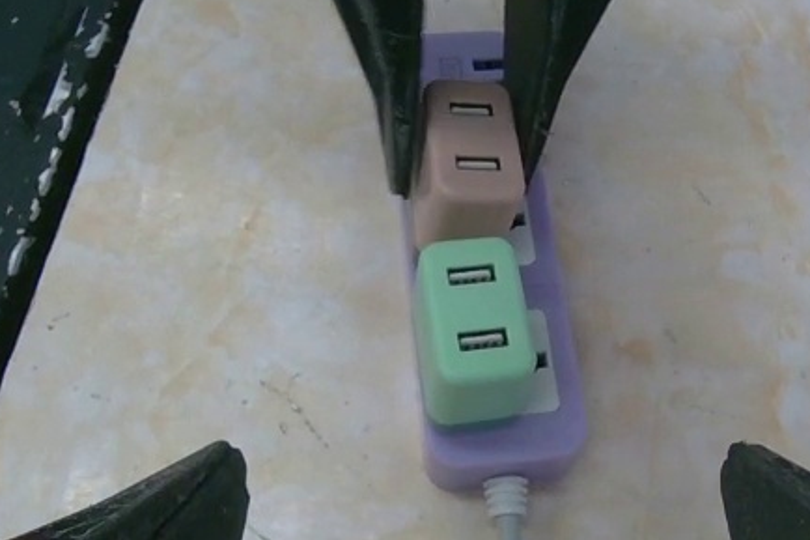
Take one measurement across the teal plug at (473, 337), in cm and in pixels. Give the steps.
True span ≈ 4.7 cm
Opposite edges: (461, 240), (484, 420)
Apparent span = sqrt((484 - 461)^2 + (420 - 240)^2) = 181 px
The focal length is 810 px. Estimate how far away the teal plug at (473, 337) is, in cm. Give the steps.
Depth = focal length * true span / apparent span = 810 * 4.7 / 181 = 21.0 cm
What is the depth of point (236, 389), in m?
0.268
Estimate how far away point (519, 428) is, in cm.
24.2
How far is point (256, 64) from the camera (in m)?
0.313
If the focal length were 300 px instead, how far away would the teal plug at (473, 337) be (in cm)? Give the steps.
Depth = focal length * true span / apparent span = 300 * 4.7 / 181 = 7.8 cm
